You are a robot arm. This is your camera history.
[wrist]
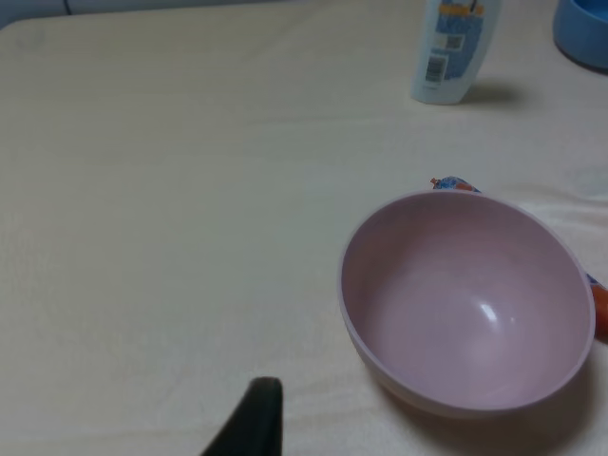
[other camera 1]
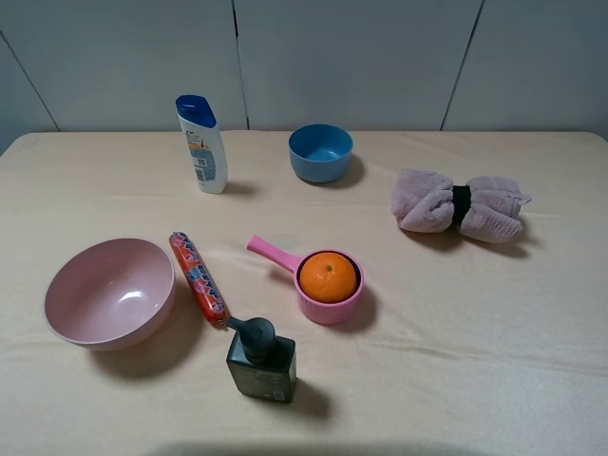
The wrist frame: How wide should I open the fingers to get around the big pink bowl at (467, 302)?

Around 14.8 centimetres across.

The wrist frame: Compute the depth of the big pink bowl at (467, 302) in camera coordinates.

It's roughly 39.7 centimetres from the lens.

